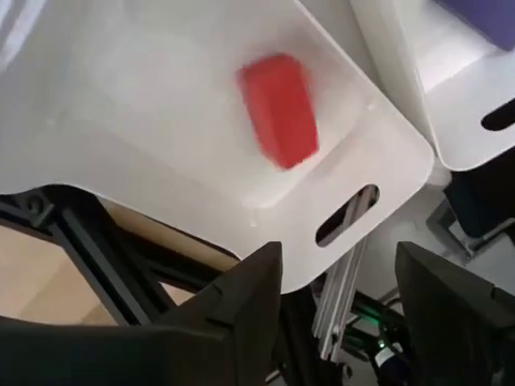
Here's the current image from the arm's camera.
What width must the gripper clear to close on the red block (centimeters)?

3.9 centimeters

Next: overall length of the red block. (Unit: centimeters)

6.9 centimeters

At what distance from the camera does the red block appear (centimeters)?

20.1 centimeters

